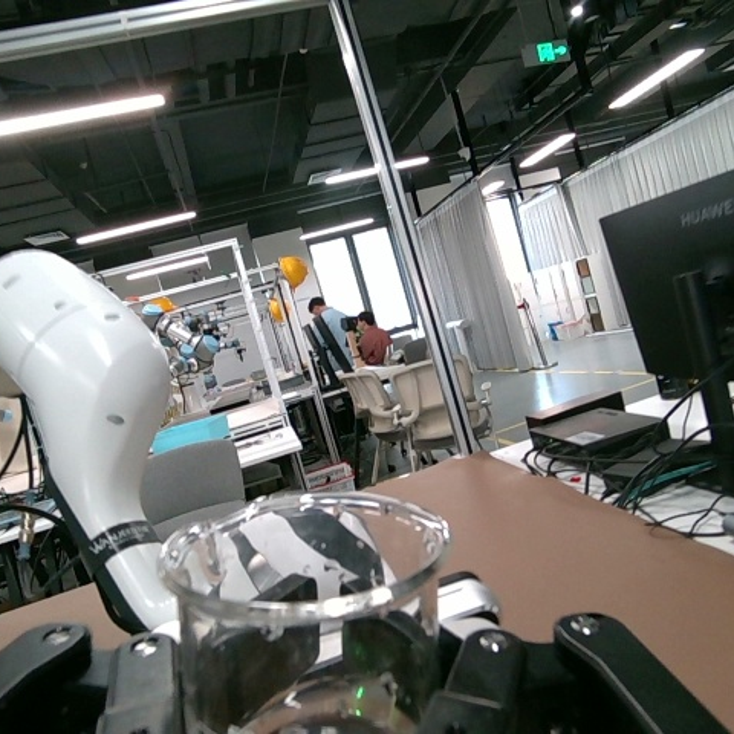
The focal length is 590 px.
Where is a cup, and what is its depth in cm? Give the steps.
Pixel: (292, 641)
Opposite edges: (179, 613), (436, 613)
Apparent span = 436 − 179 = 257 px
Physical span ≈ 4.5 cm
Depth = focal length × physical span ÷ apparent span = 590 × 4.5 ÷ 257 = 10.3 cm
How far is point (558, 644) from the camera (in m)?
0.104
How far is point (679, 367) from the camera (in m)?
1.019
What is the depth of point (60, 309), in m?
0.505
